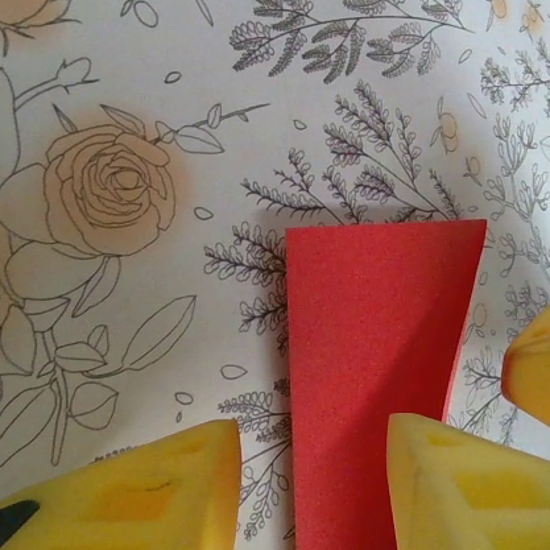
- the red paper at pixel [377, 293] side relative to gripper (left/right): right
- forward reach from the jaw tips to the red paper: 4.7 cm
